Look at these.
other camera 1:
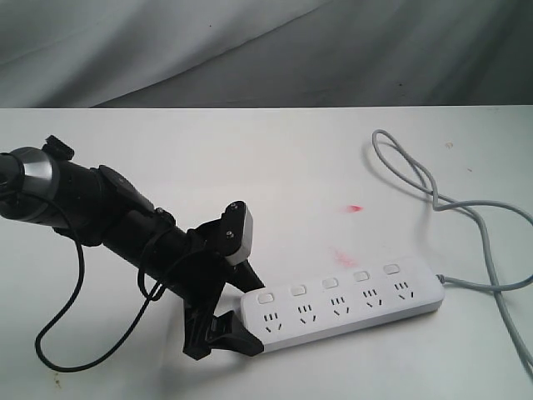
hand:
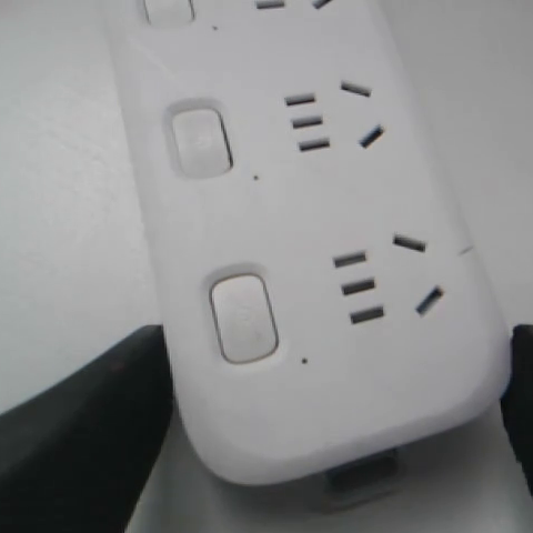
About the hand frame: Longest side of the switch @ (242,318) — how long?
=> It's 0.016 m long.
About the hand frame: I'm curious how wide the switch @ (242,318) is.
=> 0.010 m wide.
